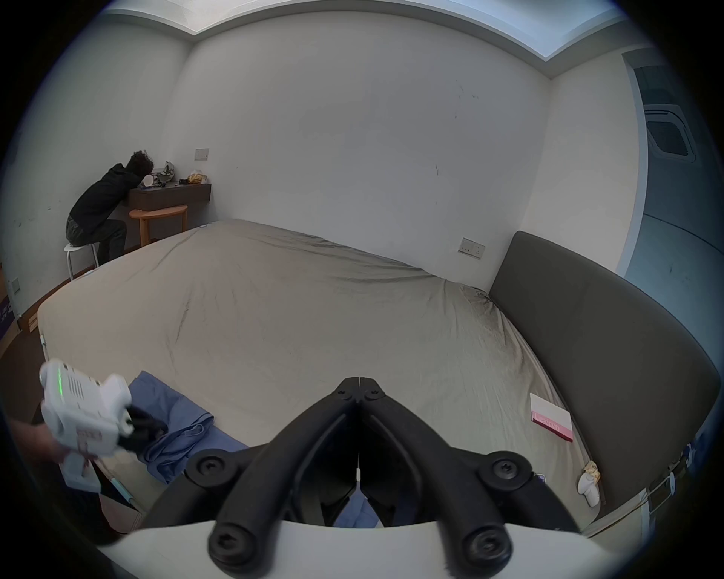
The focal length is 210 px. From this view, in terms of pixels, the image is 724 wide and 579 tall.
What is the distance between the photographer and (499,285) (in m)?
1.23

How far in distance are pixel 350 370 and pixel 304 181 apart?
3.996 feet

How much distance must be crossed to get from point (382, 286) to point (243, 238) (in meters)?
0.82

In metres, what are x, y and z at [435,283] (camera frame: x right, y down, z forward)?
(0.436, -0.040, 1.229)

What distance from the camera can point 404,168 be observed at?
114.5 cm

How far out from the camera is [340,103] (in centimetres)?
99.9

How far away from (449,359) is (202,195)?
1.91 meters

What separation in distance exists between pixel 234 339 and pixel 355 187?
1.11 metres

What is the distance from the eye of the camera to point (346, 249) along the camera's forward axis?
1318 mm

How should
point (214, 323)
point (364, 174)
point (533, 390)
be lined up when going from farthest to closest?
1. point (364, 174)
2. point (533, 390)
3. point (214, 323)

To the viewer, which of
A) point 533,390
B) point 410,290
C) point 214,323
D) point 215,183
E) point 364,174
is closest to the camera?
point 214,323

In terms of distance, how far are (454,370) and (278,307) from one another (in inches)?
23.03

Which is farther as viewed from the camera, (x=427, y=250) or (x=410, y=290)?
(x=427, y=250)

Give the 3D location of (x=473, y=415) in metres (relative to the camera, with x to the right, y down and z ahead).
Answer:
(0.289, 0.326, 0.443)

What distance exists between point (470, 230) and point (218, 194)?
1.87 m

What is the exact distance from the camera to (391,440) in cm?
6.3

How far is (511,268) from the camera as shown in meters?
1.13

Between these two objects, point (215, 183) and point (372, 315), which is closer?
point (372, 315)

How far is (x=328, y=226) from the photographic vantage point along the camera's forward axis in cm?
135.7

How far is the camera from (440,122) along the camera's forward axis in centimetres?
98.6

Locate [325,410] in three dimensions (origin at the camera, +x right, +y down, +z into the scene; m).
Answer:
(-0.015, 0.049, 0.078)

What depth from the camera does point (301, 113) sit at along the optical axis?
1.04 m

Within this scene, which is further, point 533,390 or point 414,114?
point 414,114
